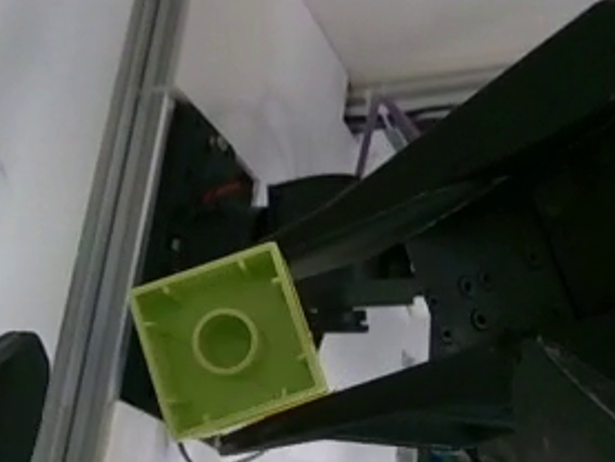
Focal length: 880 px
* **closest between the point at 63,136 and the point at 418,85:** The point at 63,136.
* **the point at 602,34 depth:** 18.6 cm.
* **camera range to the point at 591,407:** 10.6 cm.
